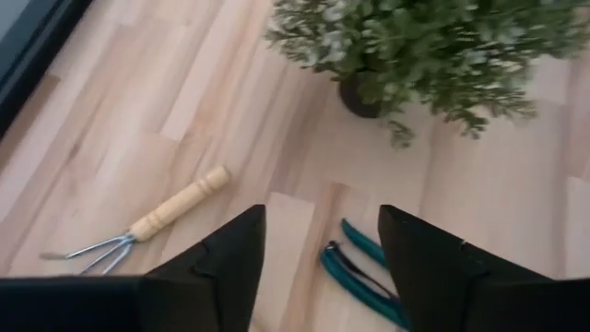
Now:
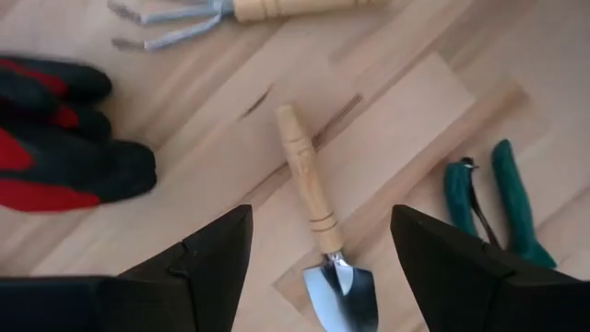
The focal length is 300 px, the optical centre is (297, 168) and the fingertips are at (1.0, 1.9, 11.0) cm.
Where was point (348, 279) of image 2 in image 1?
out of view
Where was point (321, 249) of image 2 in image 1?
out of view
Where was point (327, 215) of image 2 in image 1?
out of view
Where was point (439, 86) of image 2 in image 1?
[287, 208]
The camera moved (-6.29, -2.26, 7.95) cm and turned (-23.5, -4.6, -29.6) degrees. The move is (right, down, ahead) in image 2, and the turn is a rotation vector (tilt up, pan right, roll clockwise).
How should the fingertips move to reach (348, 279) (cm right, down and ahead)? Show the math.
Match in image 1: out of view, so can't triangulate
Depth by eye ≈ 18.7 cm
Right of the camera = (x − centre x) × depth ÷ focal length = (348 − 297) × 18.7 ÷ 300 = 3.2 cm
Down from the camera = (y − centre y) × depth ÷ focal length = (279 − 168) × 18.7 ÷ 300 = 6.9 cm
From the fingertips = (right, down, depth) − fingertips = (3.2, 6.9, 18.7) − (1.0, 1.9, 11.0) = (2.2, 5.0, 7.7) cm
Between the fingers? no
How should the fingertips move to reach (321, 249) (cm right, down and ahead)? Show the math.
Match in image 1: out of view, so can't triangulate
Depth by eye ≈ 18.4 cm
Right of the camera = (x − centre x) × depth ÷ focal length = (321 − 297) × 18.4 ÷ 300 = 1.5 cm
Down from the camera = (y − centre y) × depth ÷ focal length = (249 − 168) × 18.4 ÷ 300 = 5.0 cm
From the fingertips = (right, down, depth) − fingertips = (1.5, 5.0, 18.4) − (1.0, 1.9, 11.0) = (0.5, 3.1, 7.4) cm
Between the fingers? no
